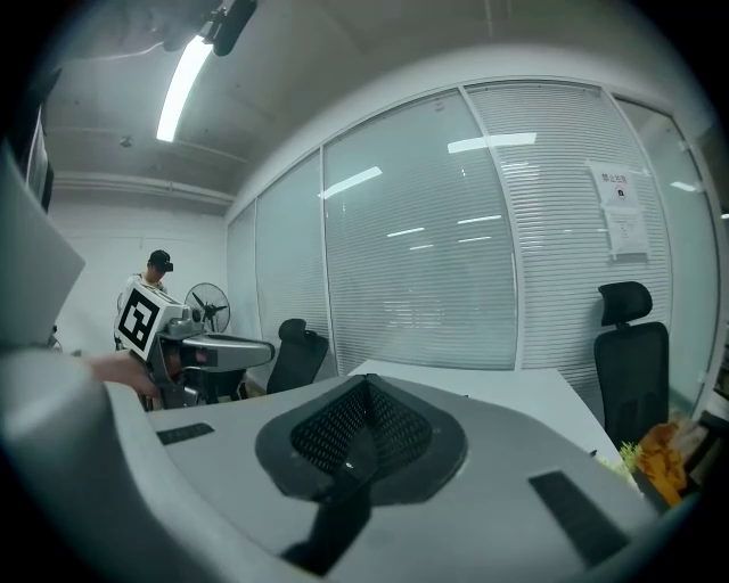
The surface at x=262, y=213 appears at a camera distance of 165 cm.
Of the surface at x=505, y=341 and the surface at x=341, y=265, the camera is closer to the surface at x=505, y=341.
The straight-line distance between the surface at x=359, y=139 and the surface at x=423, y=202 is 72 cm.
